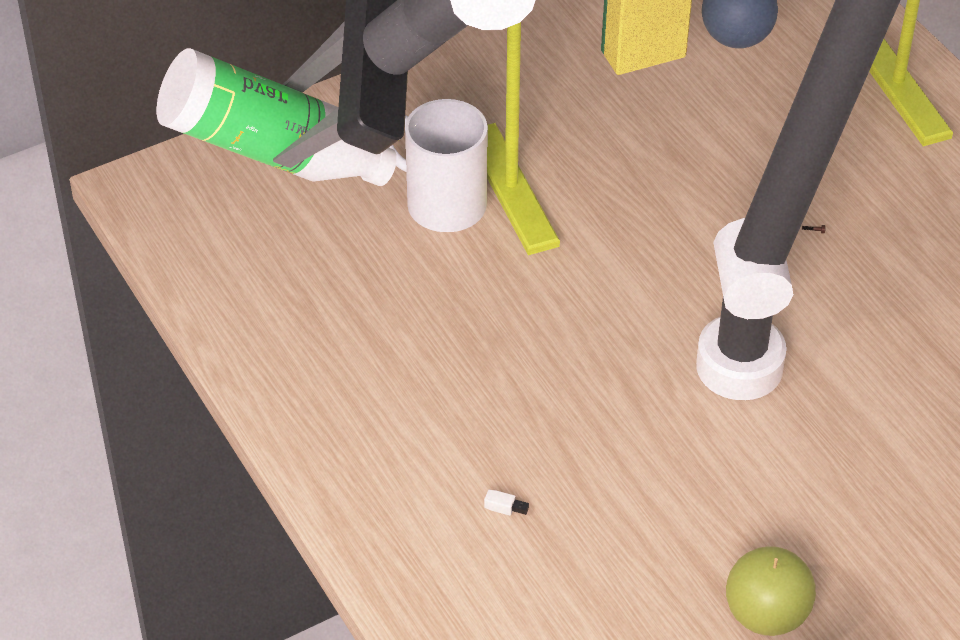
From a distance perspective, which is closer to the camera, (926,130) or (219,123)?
(219,123)

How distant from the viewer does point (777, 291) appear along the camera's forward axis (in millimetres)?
1821

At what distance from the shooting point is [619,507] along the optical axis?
6.046 ft

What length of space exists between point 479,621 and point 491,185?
46.9cm

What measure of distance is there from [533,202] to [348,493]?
0.35 metres

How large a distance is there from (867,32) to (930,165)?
0.49m

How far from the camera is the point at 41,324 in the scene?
10.291ft

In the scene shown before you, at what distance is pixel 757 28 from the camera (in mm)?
1987

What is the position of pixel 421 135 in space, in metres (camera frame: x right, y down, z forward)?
(-0.052, -0.164, 2.036)

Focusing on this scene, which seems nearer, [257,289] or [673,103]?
[257,289]

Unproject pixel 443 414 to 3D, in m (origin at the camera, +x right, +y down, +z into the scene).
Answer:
(-0.030, 0.079, 1.906)

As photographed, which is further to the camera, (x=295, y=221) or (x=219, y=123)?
(x=295, y=221)

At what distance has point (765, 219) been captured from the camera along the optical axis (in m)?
1.78

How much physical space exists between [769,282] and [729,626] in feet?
0.89

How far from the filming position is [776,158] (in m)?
1.74

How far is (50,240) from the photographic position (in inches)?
127.59

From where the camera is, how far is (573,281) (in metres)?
2.00
